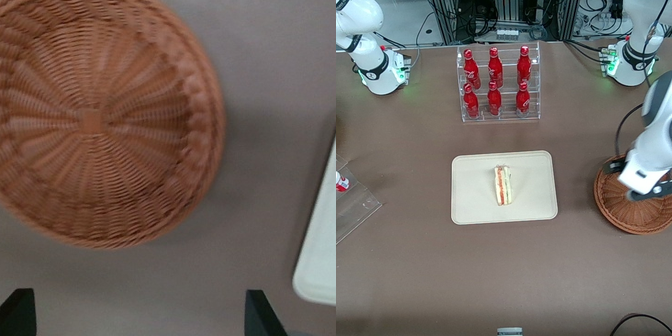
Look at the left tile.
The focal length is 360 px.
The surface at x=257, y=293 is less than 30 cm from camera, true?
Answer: yep
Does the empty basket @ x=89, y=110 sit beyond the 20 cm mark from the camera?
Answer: yep
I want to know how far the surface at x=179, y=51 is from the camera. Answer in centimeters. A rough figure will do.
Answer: 36 cm
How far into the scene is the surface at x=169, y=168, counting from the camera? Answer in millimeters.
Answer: 422 mm
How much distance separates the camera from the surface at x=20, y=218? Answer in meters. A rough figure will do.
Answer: 0.43 m
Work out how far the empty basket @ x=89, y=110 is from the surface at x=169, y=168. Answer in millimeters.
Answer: 114 mm
